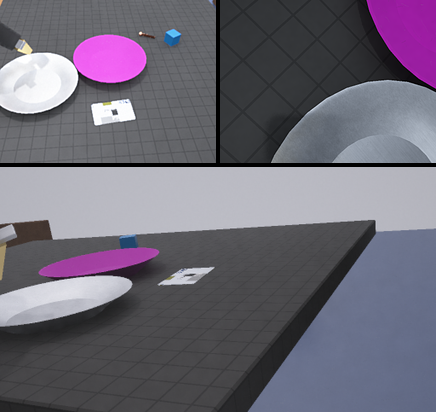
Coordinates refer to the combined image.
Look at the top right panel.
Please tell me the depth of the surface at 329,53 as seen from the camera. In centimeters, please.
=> 18.4 centimeters
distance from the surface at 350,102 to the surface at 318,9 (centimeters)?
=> 8.1 centimeters
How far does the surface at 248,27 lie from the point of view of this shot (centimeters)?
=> 17.1 centimeters
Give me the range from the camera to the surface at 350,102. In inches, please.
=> 6.4 inches
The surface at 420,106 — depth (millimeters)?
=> 179 millimeters
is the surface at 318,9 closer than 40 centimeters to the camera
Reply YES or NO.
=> YES
